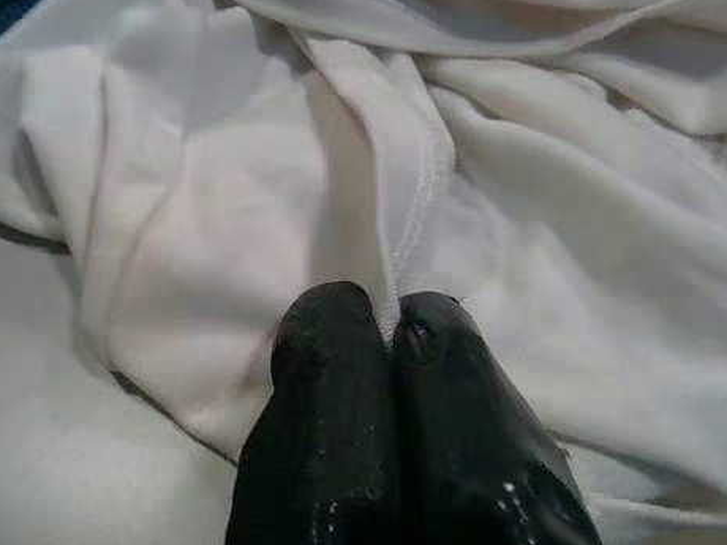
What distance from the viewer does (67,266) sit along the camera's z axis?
4.96 inches

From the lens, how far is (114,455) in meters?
0.103

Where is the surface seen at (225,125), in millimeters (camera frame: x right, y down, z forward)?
(-31, -33, 143)

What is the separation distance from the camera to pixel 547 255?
128 millimetres

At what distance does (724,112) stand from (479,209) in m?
0.065

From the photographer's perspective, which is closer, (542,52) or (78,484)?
(78,484)

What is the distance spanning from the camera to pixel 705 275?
0.374 ft

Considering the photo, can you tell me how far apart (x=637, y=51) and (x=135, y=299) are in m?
0.129

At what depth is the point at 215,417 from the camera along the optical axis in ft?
0.357

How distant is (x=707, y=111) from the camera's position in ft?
0.500

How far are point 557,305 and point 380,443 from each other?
69 mm

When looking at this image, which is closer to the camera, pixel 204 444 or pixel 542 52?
pixel 204 444

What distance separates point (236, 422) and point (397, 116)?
0.069 metres

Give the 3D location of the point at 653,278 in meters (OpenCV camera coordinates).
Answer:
(0.052, 0.001, 0.118)

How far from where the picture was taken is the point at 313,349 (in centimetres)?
7.6

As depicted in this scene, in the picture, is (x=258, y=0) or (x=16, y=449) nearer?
(x=16, y=449)

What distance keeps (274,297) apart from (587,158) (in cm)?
6.8

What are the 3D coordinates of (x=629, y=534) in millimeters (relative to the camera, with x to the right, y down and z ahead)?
(43, 43, 105)

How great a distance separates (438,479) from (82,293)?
83mm

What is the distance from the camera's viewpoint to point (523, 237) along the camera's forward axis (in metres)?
0.132

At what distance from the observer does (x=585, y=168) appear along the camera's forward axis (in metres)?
0.127
